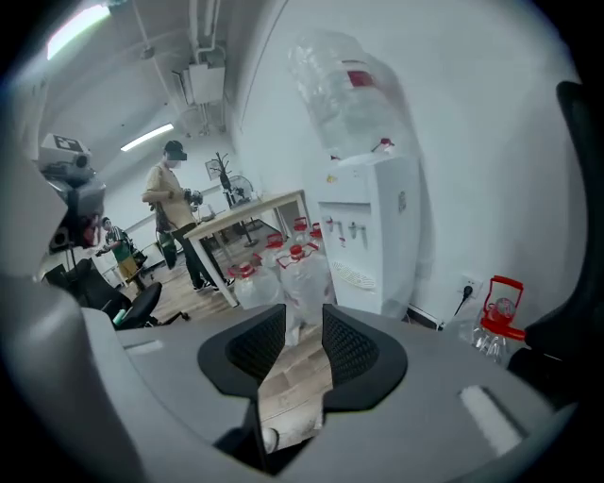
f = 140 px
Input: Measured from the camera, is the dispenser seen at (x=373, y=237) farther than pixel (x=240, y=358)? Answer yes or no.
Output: Yes.
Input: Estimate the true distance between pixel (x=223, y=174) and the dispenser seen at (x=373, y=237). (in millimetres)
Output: 2520
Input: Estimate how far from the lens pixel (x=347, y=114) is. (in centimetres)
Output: 32.0
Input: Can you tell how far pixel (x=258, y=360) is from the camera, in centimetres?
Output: 7.5
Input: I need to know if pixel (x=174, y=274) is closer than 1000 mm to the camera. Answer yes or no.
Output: No.
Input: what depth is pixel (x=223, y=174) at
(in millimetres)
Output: 2093
